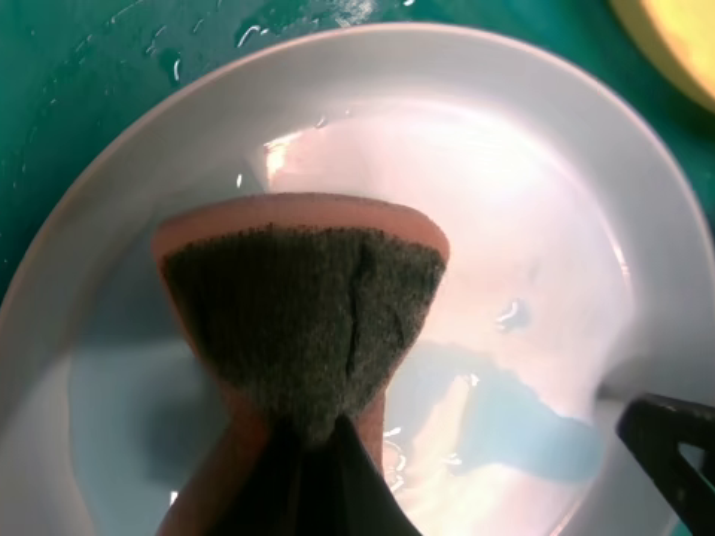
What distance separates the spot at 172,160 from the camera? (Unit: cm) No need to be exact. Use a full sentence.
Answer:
From the lens, the spot at 172,160 is about 10 centimetres away.
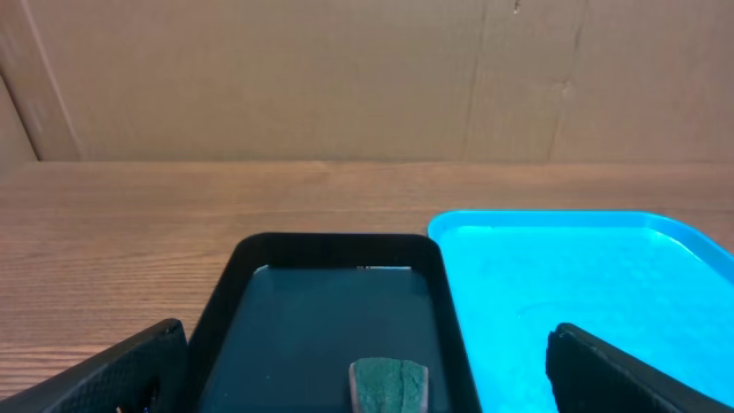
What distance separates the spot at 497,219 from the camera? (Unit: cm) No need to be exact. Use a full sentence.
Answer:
From the lens, the spot at 497,219 is about 45 centimetres away.
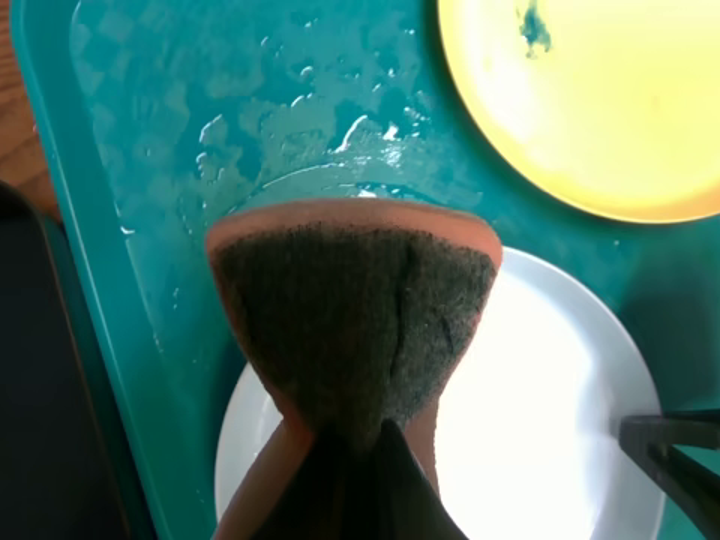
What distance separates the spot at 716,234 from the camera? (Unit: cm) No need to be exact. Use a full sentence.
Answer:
From the lens, the spot at 716,234 is about 24 centimetres away.
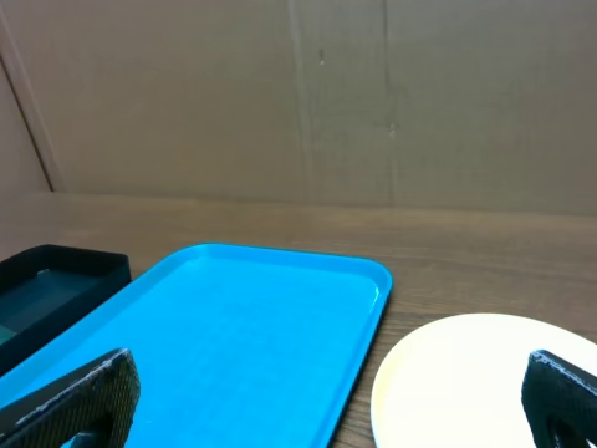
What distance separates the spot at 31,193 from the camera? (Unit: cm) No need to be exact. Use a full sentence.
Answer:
From the lens, the spot at 31,193 is about 101 centimetres away.
